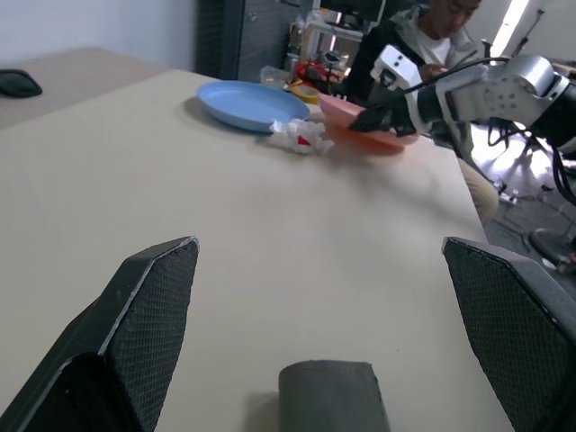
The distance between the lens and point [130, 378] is 0.063 meters.
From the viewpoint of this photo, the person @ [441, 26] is 1.087 meters away.
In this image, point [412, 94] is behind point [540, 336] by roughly 0.394 meters.
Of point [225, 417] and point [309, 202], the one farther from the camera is point [309, 202].
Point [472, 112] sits 0.432 meters from the camera.
